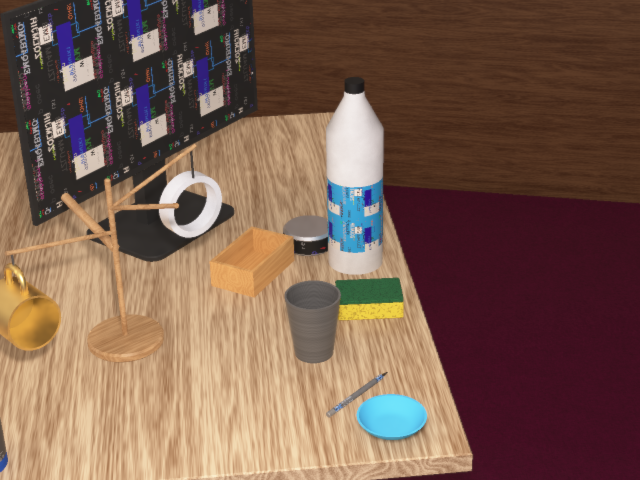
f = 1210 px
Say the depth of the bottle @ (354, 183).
about 6.0 feet
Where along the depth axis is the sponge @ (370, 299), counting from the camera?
about 5.8 feet
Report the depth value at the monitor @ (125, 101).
about 6.3 feet
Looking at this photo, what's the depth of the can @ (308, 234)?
about 6.4 feet
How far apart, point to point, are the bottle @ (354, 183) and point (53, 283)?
about 1.7 feet
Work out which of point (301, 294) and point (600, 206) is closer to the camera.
point (301, 294)
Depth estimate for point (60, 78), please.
about 5.8 feet
